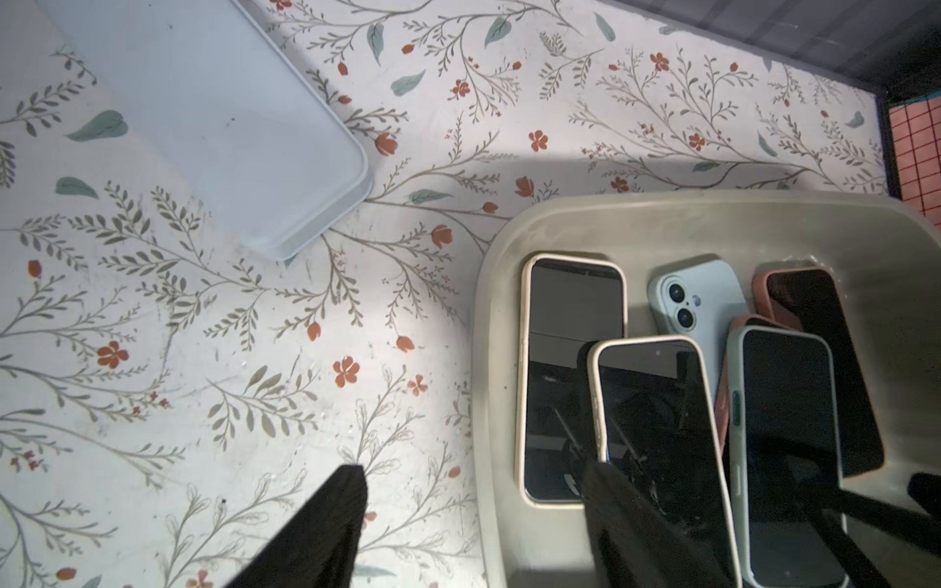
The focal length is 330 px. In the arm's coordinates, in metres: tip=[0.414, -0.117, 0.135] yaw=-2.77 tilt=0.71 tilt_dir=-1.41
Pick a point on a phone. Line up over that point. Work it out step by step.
Phone: pixel (573, 313)
Where the gripper would land: (437, 422)
Gap right in the image ≈ 0.088 m
Gap up in the image ≈ 0.064 m
Image right, in the arm's axes = (cos(yaw), sin(yaw)) = (cos(-2.77), sin(-2.77)) = (-0.932, -0.363)
Image up, in the arm's axes = (-sin(yaw), cos(yaw)) = (0.363, -0.932)
Move = gap right · image right + gap up · image up = 0.088 · (-0.932, -0.363) + 0.064 · (0.363, -0.932) = (-0.059, -0.092) m
Goal = tip + move = (0.414, -0.117) + (-0.059, -0.092) = (0.355, -0.209) m
Length of the move = √((-0.059)² + (-0.092)²) = 0.109 m
Lined up already (within 0.02 m)? 0.109 ≥ 0.02, so no
